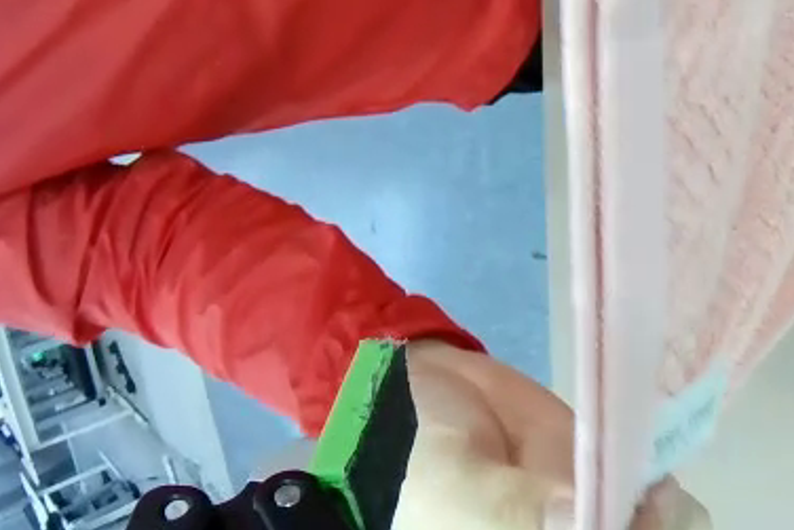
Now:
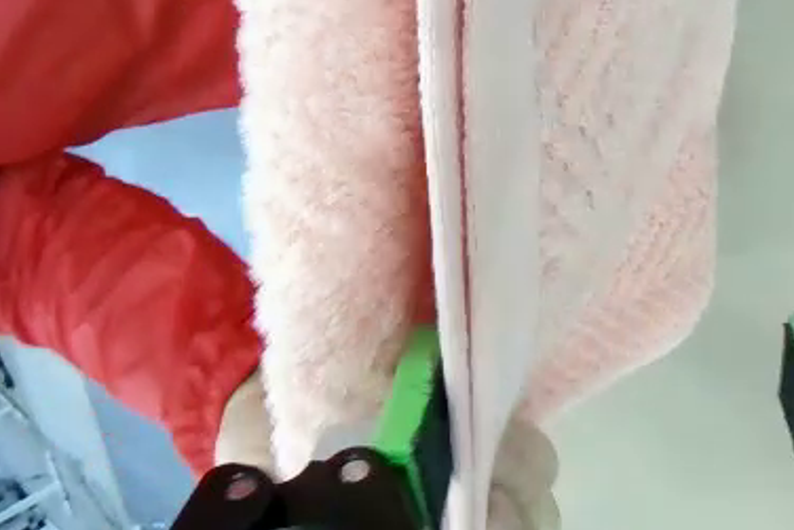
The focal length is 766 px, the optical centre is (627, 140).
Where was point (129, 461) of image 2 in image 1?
[246, 464]
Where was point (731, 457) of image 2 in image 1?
out of view
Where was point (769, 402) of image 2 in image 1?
out of view
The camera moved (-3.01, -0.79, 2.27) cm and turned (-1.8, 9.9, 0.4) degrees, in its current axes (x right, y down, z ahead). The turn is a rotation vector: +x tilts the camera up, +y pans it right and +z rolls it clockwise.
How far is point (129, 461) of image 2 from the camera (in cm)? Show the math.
Match in image 1: (246, 464)
Lens distortion: too large to triangulate
Estimated depth ≈ 268.0 cm
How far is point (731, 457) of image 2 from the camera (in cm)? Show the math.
Match in image 1: out of view, so can't triangulate
Estimated depth ≈ 59.8 cm
